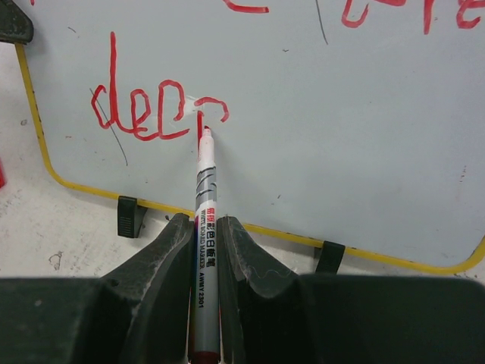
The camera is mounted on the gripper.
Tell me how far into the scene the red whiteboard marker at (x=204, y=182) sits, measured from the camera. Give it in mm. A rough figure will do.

156 millimetres

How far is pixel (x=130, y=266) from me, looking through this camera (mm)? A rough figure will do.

83 millimetres

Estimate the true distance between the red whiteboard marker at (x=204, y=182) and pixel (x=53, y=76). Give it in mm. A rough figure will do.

131 millimetres

